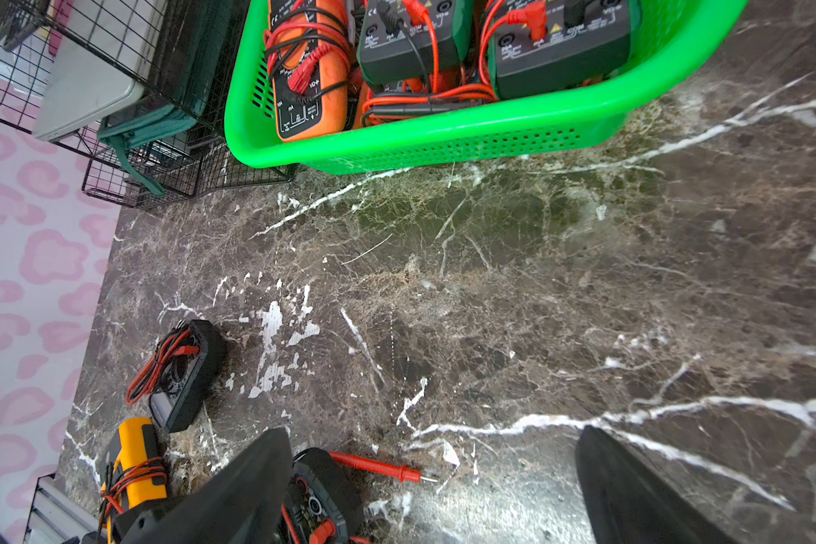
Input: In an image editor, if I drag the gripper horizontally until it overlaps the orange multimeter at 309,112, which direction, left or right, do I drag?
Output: Left.
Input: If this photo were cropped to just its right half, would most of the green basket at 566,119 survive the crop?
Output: Yes.
